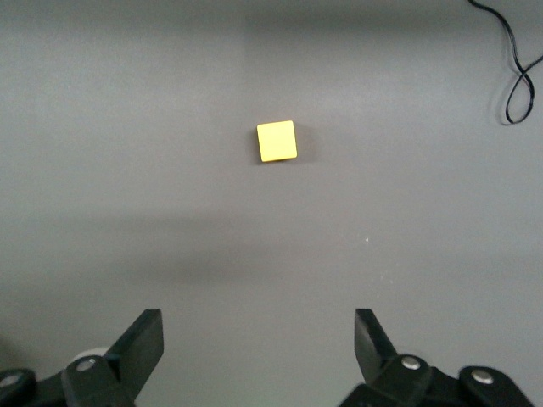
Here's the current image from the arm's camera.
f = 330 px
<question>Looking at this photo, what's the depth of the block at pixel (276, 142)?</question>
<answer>0.454 meters</answer>
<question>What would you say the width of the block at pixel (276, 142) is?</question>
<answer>0.053 meters</answer>
